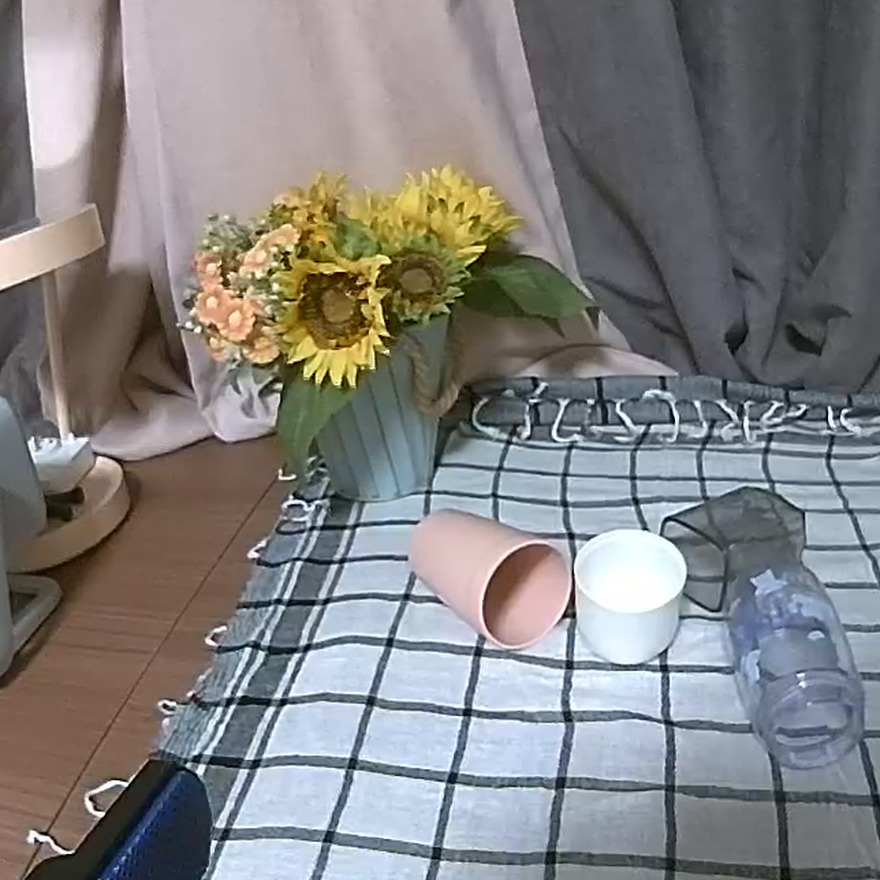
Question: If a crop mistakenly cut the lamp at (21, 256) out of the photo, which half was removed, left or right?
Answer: left

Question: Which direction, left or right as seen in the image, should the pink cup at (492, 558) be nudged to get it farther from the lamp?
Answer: right

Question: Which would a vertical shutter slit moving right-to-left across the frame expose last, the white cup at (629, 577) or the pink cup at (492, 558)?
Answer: the pink cup

